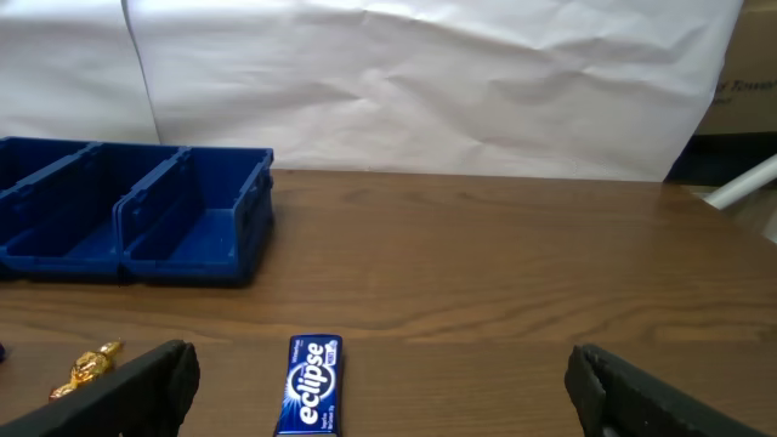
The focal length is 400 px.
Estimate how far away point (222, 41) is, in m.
0.505
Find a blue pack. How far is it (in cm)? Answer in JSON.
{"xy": [313, 374], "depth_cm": 26.8}
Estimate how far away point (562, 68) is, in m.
0.561
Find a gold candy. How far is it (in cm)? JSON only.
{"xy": [95, 363], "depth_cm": 27.4}
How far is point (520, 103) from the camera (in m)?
0.586
